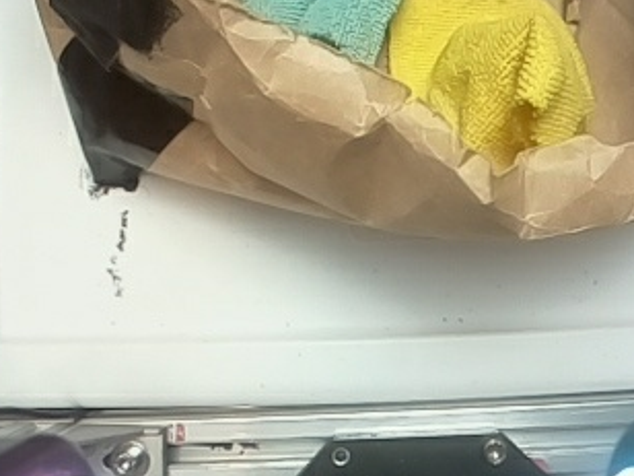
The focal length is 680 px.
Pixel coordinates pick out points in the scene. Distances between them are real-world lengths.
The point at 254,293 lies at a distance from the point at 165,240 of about 4.3 cm.
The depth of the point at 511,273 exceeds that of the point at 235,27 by 10.7 cm.
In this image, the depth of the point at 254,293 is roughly 28.2 cm.
